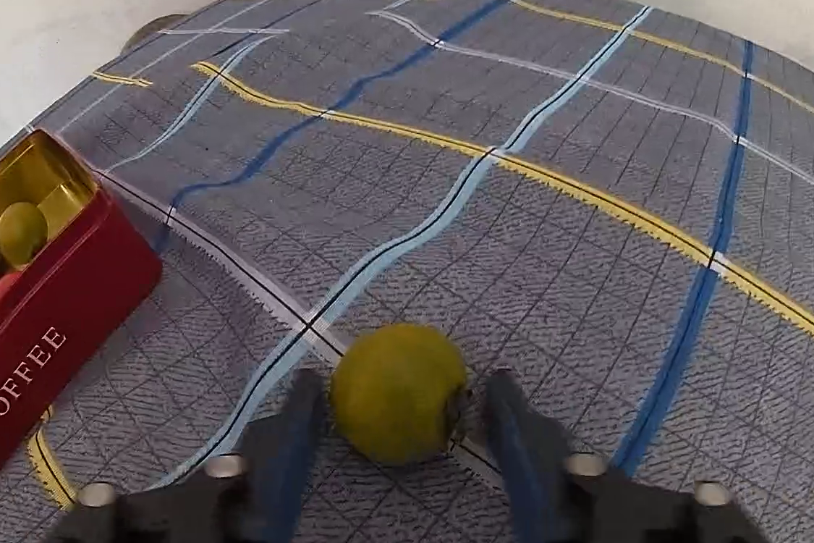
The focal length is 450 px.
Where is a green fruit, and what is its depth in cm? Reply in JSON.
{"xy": [399, 383], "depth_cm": 10.1}
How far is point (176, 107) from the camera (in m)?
0.269
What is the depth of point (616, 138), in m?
0.194
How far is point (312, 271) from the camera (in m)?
0.153
